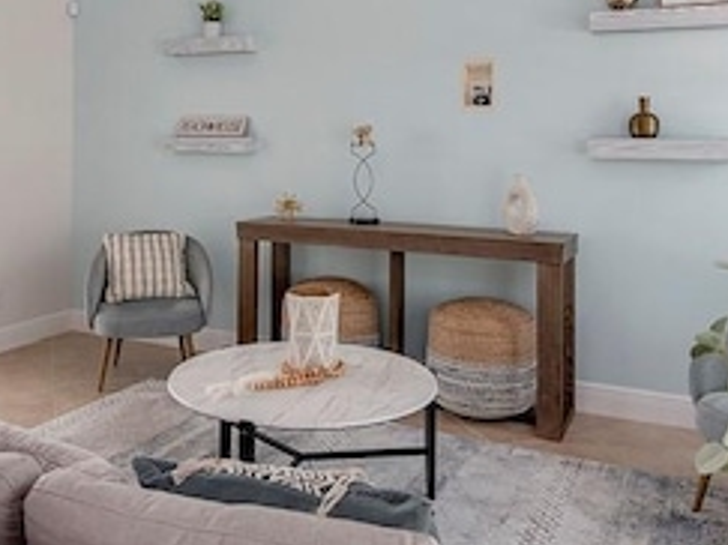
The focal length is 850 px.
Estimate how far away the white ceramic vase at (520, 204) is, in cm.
380.5
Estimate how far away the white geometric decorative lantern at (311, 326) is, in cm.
297.9
